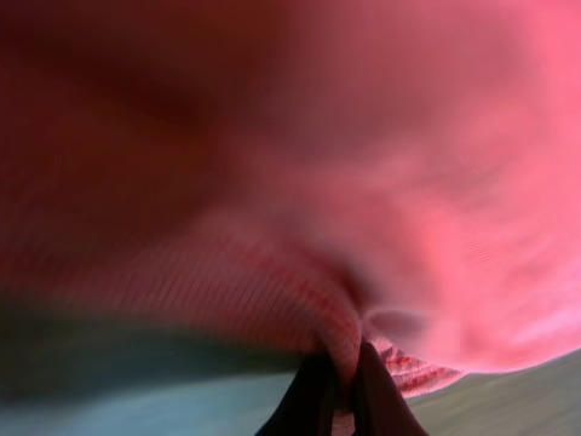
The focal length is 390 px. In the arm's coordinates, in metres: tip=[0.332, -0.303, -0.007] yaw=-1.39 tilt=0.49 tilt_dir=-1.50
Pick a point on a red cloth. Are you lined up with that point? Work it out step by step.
Red cloth: pixel (429, 179)
Going straight down, the gripper lands at: (337, 352)
Offset right in the picture ≈ 0.023 m
Offset up in the picture ≈ 0.041 m
Picture right, in the arm's axes = (cos(yaw), sin(yaw)) = (cos(-1.39), sin(-1.39)) = (0.180, -0.984)
Picture up, in the arm's axes = (-sin(yaw), cos(yaw)) = (0.984, 0.180)
Move = offset right × picture right + offset up × picture up = 0.023 × (0.180, -0.984) + 0.041 × (0.984, 0.180) = (0.044, -0.015) m
New position = tip + move = (0.332, -0.303) + (0.044, -0.015) = (0.376, -0.318) m
Length of the move = √(0.044² + (-0.015)²) = 0.046 m
Lined up (within 0.02 m)? 0.046 ≥ 0.02, so no
